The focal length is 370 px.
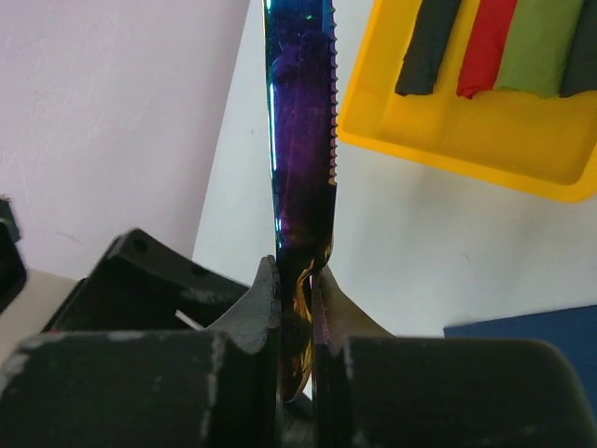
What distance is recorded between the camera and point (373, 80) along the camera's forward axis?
0.404 m

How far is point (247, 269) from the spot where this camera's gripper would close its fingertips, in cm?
47.0

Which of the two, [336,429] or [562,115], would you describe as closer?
[336,429]

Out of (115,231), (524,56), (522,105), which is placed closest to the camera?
(524,56)

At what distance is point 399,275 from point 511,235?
0.122m

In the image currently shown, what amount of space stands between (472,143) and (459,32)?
0.118 m

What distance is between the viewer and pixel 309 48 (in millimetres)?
90

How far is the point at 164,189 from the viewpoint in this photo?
0.704 m

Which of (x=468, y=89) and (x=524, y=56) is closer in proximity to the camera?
(x=524, y=56)

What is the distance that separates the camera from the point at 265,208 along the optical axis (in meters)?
0.584

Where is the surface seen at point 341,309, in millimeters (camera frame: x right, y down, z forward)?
(10, 21, 94)

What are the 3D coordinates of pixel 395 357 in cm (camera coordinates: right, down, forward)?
(0.8, 1.2, 3.3)

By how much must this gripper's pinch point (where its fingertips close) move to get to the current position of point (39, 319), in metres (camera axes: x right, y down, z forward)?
(-0.119, 0.026, 0.015)

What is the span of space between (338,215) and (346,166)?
0.063 m

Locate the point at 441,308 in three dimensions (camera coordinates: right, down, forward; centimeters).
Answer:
(14.1, 8.3, 36.9)

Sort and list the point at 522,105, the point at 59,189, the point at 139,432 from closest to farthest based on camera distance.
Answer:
the point at 139,432 < the point at 522,105 < the point at 59,189

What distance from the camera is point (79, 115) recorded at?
0.576 meters

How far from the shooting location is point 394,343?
3.4 cm

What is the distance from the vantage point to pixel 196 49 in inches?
25.96

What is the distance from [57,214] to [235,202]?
293mm

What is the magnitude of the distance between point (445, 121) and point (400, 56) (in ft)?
0.332

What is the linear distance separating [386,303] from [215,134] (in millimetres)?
502

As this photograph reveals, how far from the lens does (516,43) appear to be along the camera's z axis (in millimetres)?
299

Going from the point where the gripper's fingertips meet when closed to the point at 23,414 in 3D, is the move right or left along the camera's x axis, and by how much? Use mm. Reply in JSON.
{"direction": "left", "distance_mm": 22}

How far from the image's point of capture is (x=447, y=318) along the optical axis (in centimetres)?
36.4

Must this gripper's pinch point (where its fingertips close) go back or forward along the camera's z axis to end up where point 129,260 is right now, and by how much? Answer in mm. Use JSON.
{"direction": "forward", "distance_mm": 34}

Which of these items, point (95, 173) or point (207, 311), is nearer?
point (207, 311)
